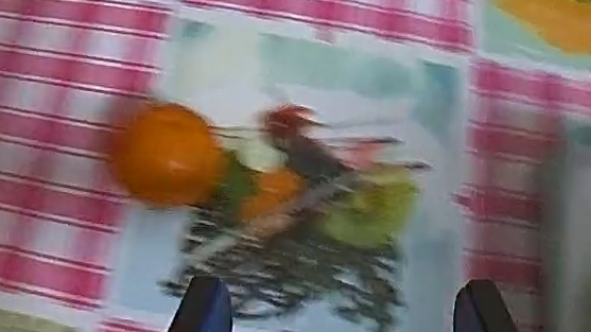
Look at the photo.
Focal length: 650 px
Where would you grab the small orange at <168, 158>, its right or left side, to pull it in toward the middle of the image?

right

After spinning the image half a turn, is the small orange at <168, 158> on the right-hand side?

yes

